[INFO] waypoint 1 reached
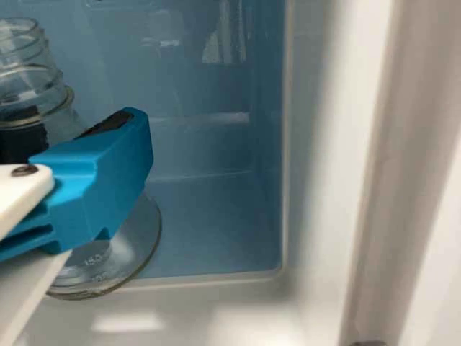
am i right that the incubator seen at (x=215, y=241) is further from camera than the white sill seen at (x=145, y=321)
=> Yep
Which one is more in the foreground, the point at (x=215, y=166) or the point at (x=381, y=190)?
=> The point at (x=381, y=190)
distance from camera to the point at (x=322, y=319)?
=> 122mm
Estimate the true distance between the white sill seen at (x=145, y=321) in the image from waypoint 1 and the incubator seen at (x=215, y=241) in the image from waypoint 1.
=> 69mm
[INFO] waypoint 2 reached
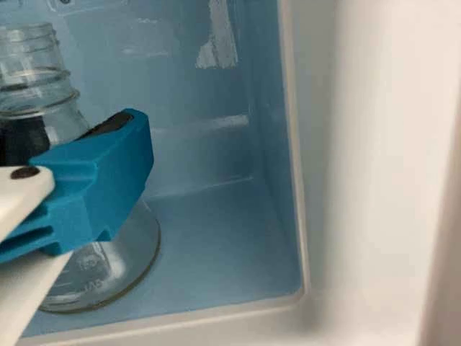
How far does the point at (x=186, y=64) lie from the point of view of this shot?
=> 227mm
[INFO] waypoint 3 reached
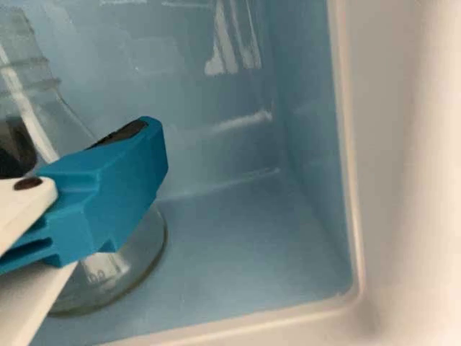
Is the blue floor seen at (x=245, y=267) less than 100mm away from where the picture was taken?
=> Nope
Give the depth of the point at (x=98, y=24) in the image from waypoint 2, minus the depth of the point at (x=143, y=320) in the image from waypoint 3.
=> 66mm
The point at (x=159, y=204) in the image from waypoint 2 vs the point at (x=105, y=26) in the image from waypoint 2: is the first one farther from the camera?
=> Yep
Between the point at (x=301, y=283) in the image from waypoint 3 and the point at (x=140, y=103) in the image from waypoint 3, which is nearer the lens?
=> The point at (x=301, y=283) in the image from waypoint 3
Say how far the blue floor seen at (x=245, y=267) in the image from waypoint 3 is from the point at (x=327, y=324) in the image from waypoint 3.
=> 47mm
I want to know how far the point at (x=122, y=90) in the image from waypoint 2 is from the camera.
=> 233mm
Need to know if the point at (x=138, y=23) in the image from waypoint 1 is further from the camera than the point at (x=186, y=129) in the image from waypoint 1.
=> Nope
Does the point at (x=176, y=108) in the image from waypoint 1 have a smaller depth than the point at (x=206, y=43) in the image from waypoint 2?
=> Nope
